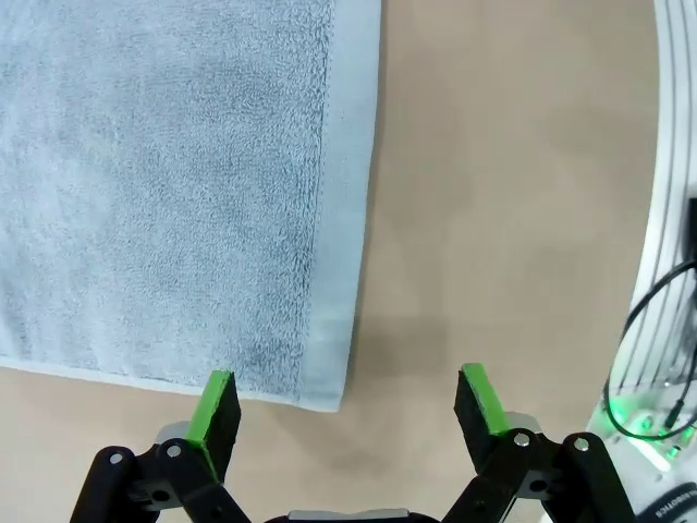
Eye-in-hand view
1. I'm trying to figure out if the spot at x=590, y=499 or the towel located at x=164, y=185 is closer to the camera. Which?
The closer one is the spot at x=590, y=499.
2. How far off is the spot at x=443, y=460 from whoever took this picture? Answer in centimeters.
It's 18.9 cm away.
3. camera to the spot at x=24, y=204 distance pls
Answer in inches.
Roughly 5.5 in from the viewpoint.
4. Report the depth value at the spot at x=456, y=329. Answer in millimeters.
166 mm, roughly.
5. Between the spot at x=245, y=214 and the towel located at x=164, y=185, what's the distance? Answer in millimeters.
Best guess: 35 mm.
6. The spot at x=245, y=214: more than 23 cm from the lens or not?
No
